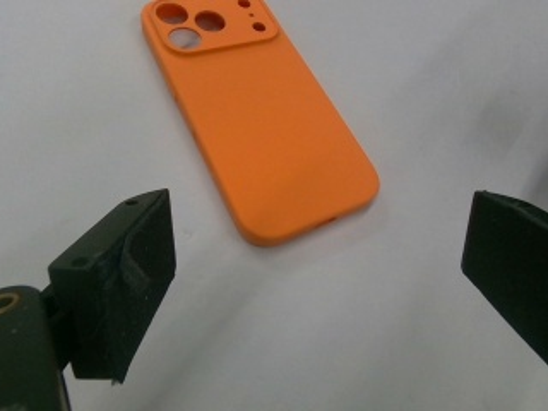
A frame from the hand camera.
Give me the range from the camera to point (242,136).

0.179 m

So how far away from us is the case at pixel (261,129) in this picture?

0.183 m

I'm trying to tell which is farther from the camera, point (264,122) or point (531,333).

point (264,122)

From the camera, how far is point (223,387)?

0.139 m

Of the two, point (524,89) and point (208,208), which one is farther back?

point (524,89)

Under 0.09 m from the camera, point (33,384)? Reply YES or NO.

YES

